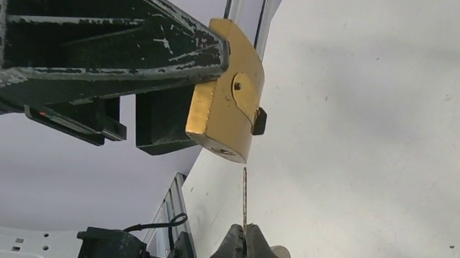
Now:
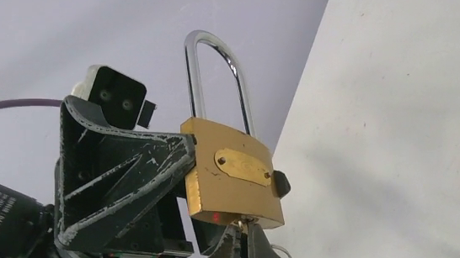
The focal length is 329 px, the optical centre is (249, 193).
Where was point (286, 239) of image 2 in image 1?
[229, 194]
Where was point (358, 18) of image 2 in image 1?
out of view
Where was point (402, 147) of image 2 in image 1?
[358, 131]
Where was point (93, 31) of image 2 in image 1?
out of view
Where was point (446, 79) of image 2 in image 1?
[411, 75]
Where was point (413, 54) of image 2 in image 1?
[386, 39]
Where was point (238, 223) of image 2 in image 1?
moved
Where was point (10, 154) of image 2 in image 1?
out of view
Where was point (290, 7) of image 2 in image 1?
out of view
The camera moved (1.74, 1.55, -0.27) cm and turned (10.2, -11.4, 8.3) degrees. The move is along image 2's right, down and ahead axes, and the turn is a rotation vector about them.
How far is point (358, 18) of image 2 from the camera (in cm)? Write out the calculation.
Match in image 1: out of view, so can't triangulate
Estimated depth ~ 41.6 cm
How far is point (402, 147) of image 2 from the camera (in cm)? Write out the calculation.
Match in image 1: (358, 131)
Lens distortion: small
Corrected for the turn = (358, 131) rotated by (-10.2, 11.4, -8.3) degrees = (426, 167)
Shift in x = 426 - 402 = 24 px
Pixels from centre = 426 - 249 = 177 px
Depth = (focal length * move right - pixels from centre * move ahead) / shift = (329 * 1.74 - 177 * (-0.27)) / 24 = (572.46 - (-47.79)) / 24 = 620.25 / 24 = 25.8 cm
